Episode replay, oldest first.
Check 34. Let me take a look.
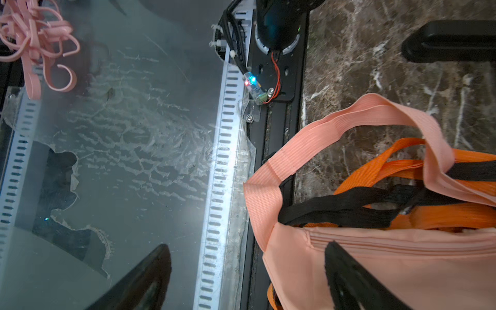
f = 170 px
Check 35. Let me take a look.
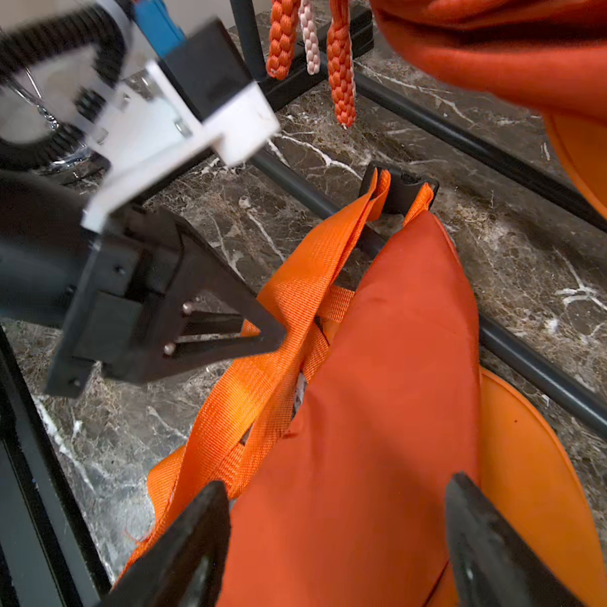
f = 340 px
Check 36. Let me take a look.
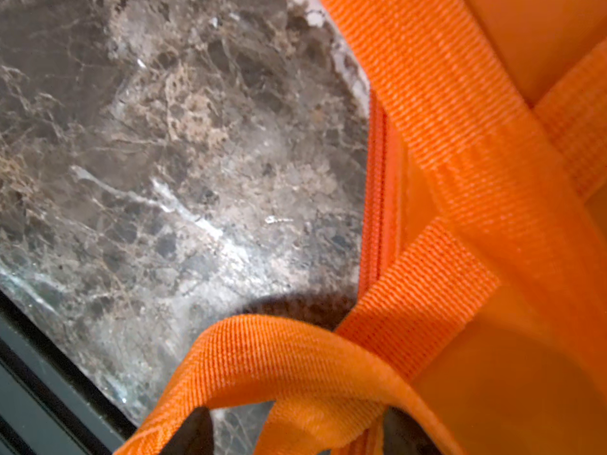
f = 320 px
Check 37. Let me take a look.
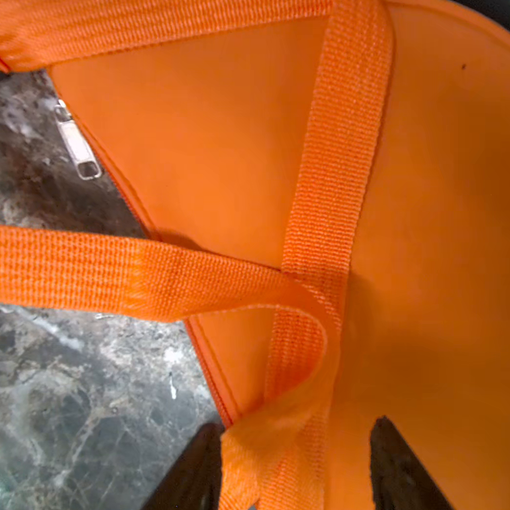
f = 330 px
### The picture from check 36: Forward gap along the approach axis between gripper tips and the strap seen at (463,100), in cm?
3.1

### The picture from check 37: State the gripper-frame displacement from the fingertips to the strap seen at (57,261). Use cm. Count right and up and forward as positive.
-7.5, 4.0, 2.6

